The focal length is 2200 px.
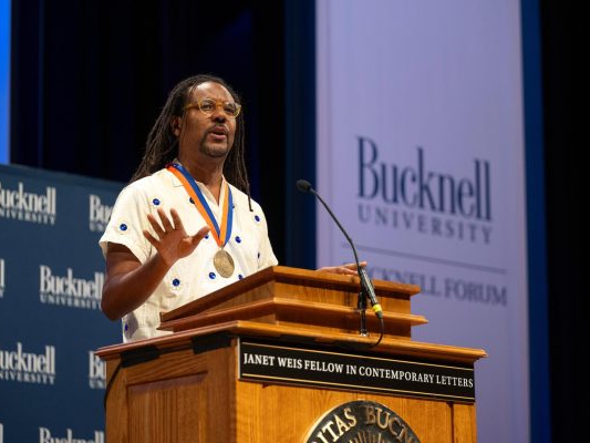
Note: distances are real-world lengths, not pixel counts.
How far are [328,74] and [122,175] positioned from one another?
1.07 meters

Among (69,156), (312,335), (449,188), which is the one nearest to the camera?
(312,335)

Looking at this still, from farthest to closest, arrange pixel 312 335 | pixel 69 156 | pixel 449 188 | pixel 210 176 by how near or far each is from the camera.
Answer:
1. pixel 449 188
2. pixel 69 156
3. pixel 210 176
4. pixel 312 335

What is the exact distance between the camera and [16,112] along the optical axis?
779cm

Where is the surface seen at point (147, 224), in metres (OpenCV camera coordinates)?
(-0.31, 0.01, 4.67)

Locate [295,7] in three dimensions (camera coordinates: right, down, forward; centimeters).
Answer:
(0, -84, 867)

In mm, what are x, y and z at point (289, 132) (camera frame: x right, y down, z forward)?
(-21, -345, 8522)

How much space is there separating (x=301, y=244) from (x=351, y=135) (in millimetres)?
602

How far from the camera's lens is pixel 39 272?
6.82m

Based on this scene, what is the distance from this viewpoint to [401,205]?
9.01 metres

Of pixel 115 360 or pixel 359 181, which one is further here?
pixel 359 181

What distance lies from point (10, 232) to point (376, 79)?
2697 millimetres

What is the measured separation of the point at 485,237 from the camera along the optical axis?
373 inches

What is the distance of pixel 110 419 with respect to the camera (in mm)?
4211

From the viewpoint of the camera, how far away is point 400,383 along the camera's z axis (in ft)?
13.4

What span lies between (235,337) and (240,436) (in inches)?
7.2

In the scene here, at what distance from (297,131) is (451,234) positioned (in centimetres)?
105

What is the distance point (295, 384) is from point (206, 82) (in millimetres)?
1320

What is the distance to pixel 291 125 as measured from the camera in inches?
336

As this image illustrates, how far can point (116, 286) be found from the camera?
14.2 ft

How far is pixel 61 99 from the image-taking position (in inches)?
309

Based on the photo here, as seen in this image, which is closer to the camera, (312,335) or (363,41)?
(312,335)

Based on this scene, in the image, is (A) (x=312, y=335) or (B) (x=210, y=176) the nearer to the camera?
(A) (x=312, y=335)
